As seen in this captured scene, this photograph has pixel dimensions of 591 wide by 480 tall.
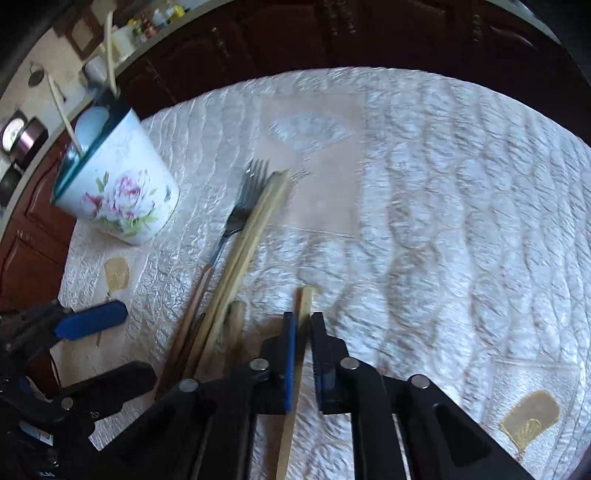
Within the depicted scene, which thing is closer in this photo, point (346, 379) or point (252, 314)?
point (346, 379)

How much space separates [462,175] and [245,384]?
18.9 cm

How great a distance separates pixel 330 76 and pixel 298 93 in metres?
0.035

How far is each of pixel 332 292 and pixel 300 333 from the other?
30 mm

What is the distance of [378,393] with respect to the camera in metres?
0.062

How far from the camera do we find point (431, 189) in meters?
0.137

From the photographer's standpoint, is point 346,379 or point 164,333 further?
point 164,333

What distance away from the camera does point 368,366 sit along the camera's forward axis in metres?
0.077

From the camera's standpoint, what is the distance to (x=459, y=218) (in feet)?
0.412

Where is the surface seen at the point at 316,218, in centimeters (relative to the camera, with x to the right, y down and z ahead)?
(1.2, -3.0, 15.4)

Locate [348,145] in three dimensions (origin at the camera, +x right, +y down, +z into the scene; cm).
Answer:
(4.0, -9.4, 16.3)

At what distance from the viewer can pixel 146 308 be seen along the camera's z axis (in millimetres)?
162

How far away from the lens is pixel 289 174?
17.5 centimetres

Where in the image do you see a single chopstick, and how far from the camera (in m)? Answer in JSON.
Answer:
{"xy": [305, 303], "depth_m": 0.130}

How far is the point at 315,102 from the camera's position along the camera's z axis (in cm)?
16.5

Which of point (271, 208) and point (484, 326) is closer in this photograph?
point (484, 326)

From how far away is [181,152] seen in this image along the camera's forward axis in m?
0.227

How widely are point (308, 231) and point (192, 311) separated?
0.099m
